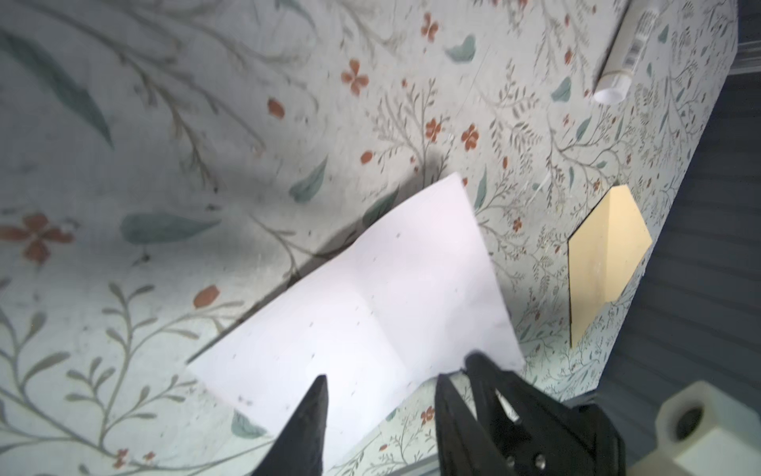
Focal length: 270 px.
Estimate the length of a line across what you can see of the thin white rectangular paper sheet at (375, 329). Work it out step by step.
True size: about 16.8 cm
Edges: (232, 406), (492, 268)
Size in the image = sqrt((492 - 232)^2 + (406 - 268)^2) = 294 px
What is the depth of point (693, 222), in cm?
56.3
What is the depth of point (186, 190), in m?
0.107
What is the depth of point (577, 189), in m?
0.300
